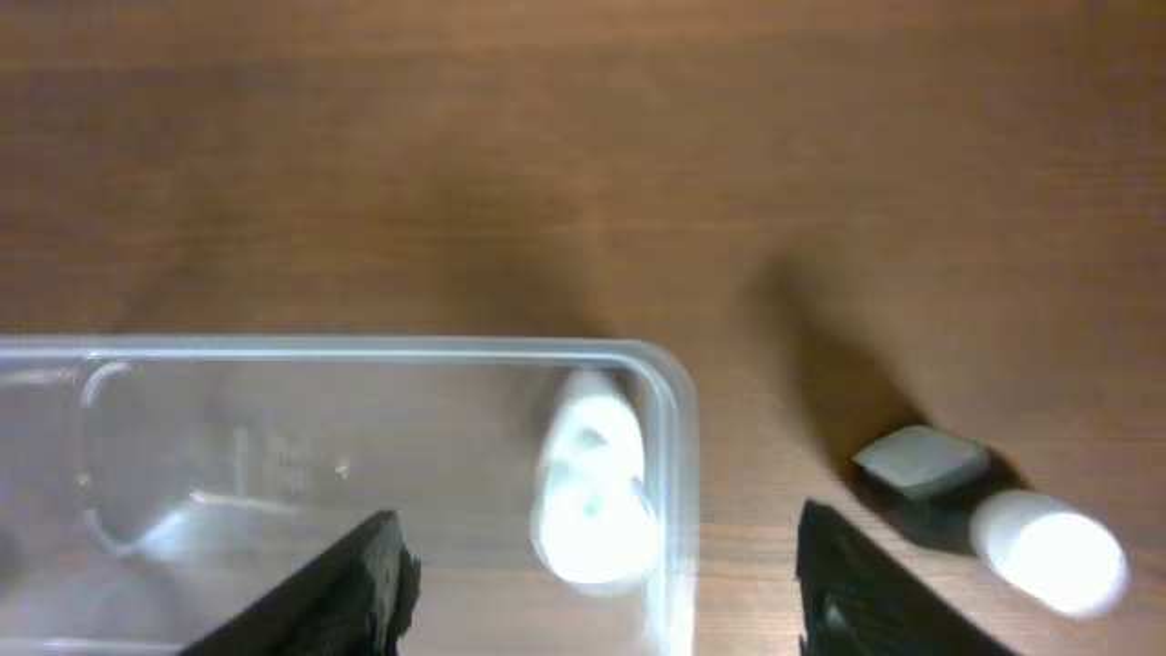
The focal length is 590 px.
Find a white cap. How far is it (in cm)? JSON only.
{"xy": [1050, 549], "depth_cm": 17.9}
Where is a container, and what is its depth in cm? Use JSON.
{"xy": [204, 452], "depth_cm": 30.8}
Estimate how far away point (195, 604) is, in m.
0.310
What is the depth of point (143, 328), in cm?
30.9
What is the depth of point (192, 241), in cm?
30.7
